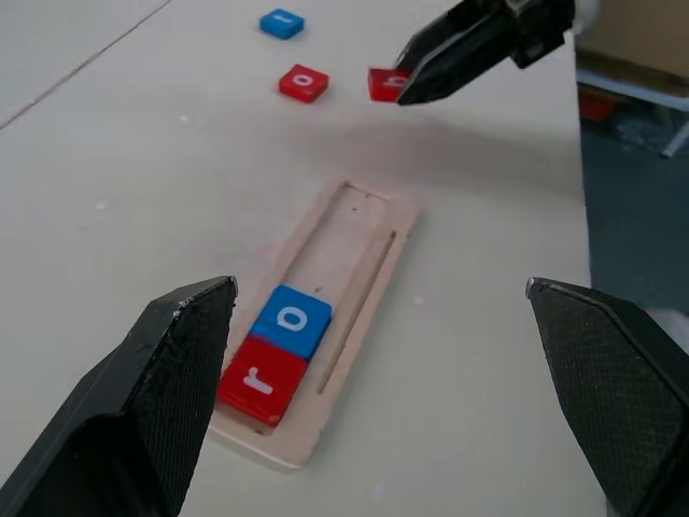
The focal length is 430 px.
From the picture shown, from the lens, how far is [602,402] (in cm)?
7.1

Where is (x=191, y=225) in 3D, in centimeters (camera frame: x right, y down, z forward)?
(-8.3, -1.8, 22.9)

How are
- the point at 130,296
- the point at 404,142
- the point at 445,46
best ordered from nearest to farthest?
the point at 130,296, the point at 445,46, the point at 404,142

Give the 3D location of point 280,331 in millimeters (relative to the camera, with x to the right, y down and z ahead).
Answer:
(-29, 32, 192)

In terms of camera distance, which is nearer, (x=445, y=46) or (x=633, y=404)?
(x=633, y=404)

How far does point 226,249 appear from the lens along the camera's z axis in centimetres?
22.2

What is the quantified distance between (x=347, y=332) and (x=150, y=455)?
142mm

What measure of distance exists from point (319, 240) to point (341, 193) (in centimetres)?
3.9

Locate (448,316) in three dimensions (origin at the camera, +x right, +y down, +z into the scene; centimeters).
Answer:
(5.2, 2.9, 21.4)

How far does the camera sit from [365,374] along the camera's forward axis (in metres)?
0.192

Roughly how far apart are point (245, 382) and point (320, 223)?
99mm

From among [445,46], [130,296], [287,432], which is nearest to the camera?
[287,432]

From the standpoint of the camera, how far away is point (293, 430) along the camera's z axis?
6.80 inches

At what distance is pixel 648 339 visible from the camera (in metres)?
0.066

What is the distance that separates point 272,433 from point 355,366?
0.046 metres

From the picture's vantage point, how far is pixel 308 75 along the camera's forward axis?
314 millimetres

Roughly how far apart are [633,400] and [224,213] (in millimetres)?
210

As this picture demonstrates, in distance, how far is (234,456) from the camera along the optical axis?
0.166 metres

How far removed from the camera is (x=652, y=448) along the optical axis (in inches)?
2.36

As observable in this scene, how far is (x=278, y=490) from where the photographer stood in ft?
0.529

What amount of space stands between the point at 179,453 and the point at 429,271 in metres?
0.176

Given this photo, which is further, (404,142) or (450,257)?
(404,142)

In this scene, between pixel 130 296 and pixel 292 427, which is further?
pixel 130 296
